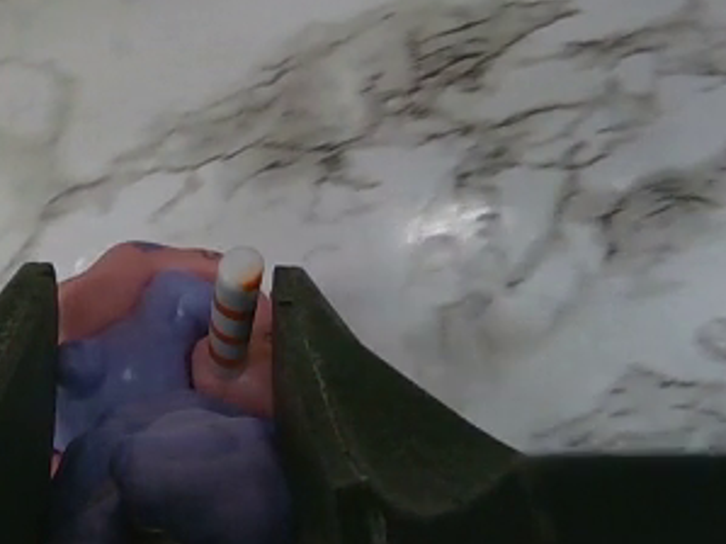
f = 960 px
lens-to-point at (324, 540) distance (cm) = 8.4
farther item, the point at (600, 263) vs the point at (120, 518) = point at (600, 263)
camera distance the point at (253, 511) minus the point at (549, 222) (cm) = -10.7
